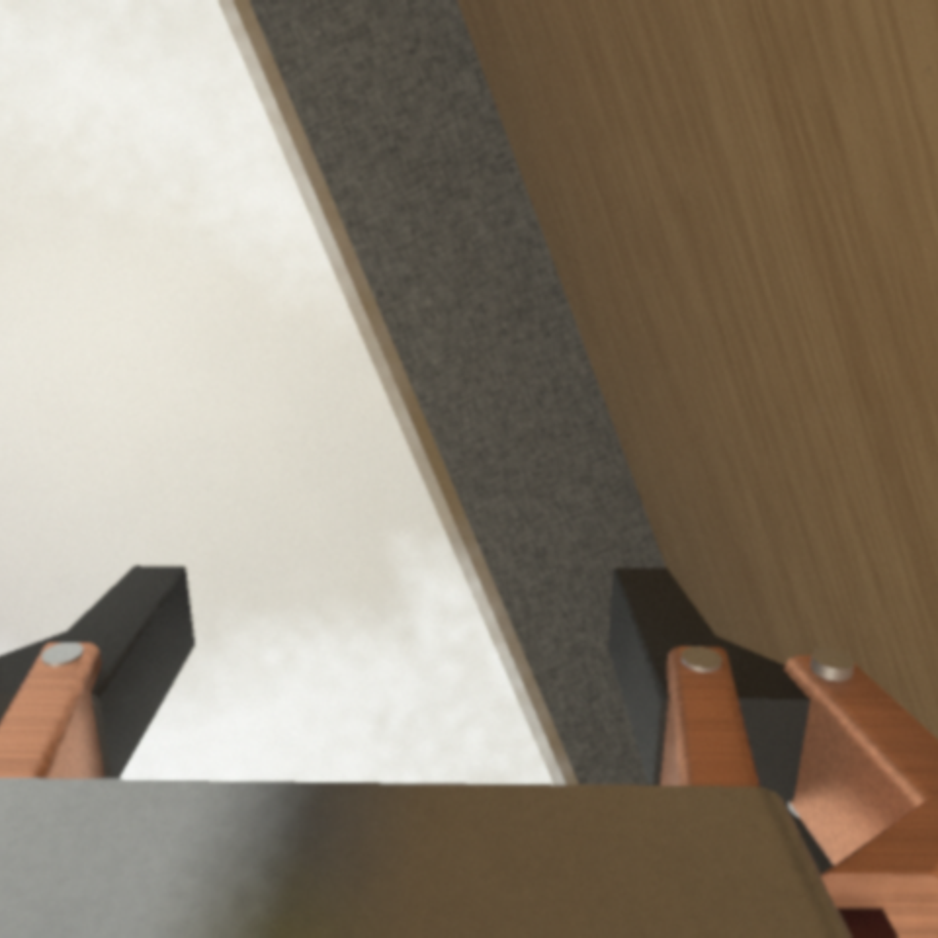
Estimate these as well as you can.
* **end effector lateral offset to point <706, 460> (cm):** right by 15.8
* **end effector lateral offset to point <352, 417> (cm):** left by 0.9
* **end effector lateral offset to point <124, 49> (cm):** left by 4.3
* **point <124, 49> approach depth from the fingertips (cm):** 2.8
* **Vertical direction from the gripper axis to point <124, 49> in wrist view:** up
* **gripper advance to level with point <706, 460> (cm):** 37.9
